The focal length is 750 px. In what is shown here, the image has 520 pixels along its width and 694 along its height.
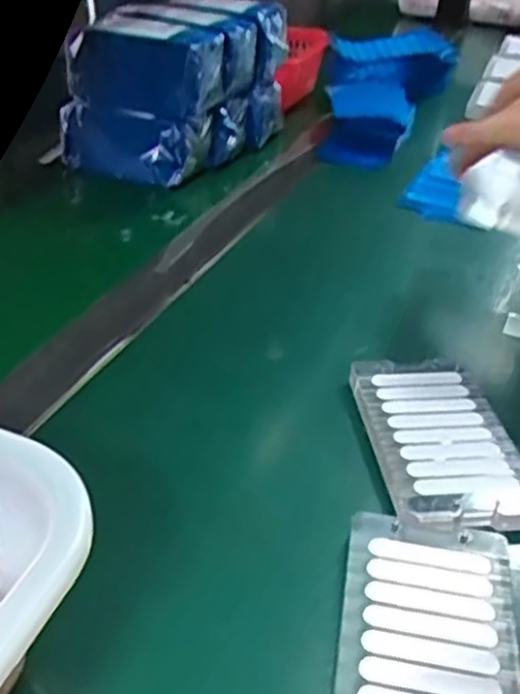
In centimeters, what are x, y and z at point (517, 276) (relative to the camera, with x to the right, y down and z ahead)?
(17.8, -4.8, 53.1)

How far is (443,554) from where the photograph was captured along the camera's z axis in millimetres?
326

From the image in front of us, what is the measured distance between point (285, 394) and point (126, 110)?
13.71 inches

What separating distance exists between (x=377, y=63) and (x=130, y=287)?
1.608ft

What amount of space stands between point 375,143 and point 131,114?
8.99 inches

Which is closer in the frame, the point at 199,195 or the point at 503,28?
the point at 199,195

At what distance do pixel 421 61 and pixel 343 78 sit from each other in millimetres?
87

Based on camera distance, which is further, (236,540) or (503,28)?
(503,28)

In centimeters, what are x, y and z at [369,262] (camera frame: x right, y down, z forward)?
(8.0, -6.1, 55.8)

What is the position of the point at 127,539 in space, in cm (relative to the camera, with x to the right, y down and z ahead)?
(-6.1, 8.8, 34.0)

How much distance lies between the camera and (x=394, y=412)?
0.400 metres

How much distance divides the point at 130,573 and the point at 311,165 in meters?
0.474

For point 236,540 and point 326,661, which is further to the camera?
point 236,540

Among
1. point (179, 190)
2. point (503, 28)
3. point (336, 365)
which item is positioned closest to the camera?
point (336, 365)

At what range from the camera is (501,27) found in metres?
1.160

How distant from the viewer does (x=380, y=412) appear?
401mm

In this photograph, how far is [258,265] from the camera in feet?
1.789

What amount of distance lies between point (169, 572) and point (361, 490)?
0.099 meters

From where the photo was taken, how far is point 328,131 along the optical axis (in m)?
0.746

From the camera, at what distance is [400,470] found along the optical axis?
367 millimetres

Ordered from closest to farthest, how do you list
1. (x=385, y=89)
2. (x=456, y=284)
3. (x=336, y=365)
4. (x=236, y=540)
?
(x=236, y=540)
(x=336, y=365)
(x=456, y=284)
(x=385, y=89)

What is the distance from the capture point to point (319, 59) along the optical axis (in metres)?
0.900

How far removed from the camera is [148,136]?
0.658 m
